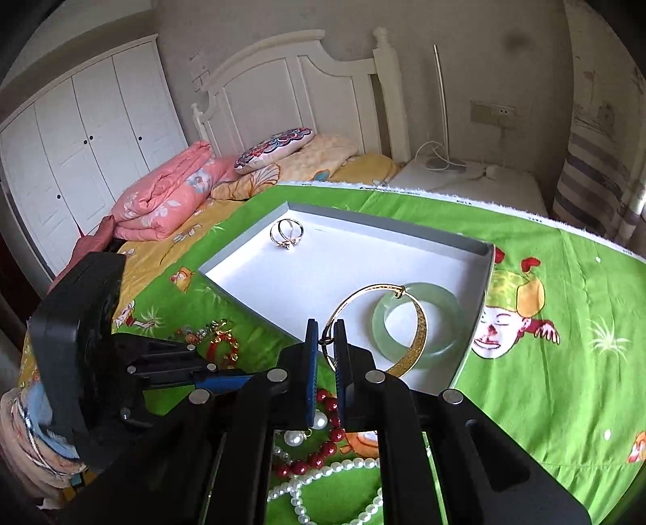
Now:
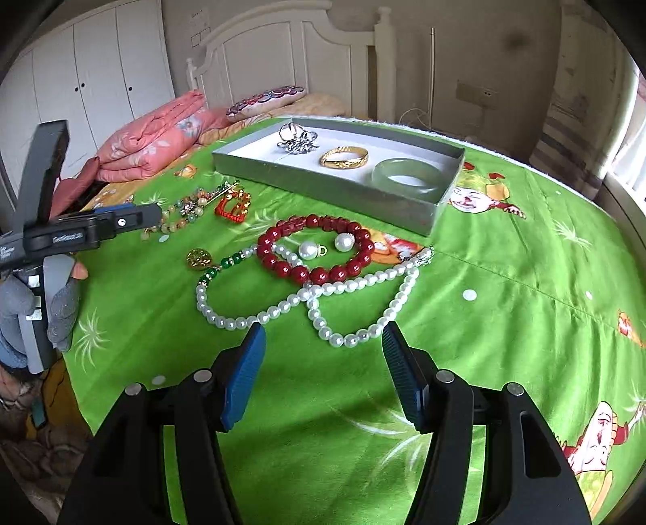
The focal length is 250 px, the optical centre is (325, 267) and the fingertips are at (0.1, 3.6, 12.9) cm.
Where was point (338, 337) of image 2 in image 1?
[313, 524]
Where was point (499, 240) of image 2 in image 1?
[518, 399]
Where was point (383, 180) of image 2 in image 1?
[387, 338]
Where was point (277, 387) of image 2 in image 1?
out of view
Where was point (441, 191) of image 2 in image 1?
[461, 348]
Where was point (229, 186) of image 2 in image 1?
[217, 325]
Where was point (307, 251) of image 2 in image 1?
[291, 438]
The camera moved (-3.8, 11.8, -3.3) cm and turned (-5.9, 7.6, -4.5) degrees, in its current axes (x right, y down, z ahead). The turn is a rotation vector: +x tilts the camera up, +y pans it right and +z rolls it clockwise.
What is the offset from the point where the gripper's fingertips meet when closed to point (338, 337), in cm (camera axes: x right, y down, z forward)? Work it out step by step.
In image 1: (313, 524)
Lens distortion: too large to triangulate
Estimated depth ≈ 13.6 cm
Right of the camera = (x - centre x) · depth / focal length = (338 - 325) · 13.6 / 250 = 0.7 cm
Down from the camera = (y - centre y) · depth / focal length = (337 - 267) · 13.6 / 250 = 3.8 cm
From the fingertips = (right, down, depth) - fingertips = (0.7, 3.8, 13.6) - (0.1, 3.6, 12.9) = (0.6, 0.2, 0.7) cm
Would the fingertips close on that exact spot? maybe
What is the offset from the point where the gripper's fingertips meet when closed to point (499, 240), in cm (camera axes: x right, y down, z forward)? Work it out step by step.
In image 1: (518, 399)
Lens distortion: too large to triangulate
Estimated depth ≈ 18.3 cm
Right of the camera ≈ 15.6 cm
Down from the camera ≈ -2.4 cm
From the fingertips = (right, down, depth) - fingertips = (15.6, -2.4, 18.3) - (0.1, 3.6, 12.9) = (15.5, -6.0, 5.4) cm
Would the fingertips close on that exact spot? no
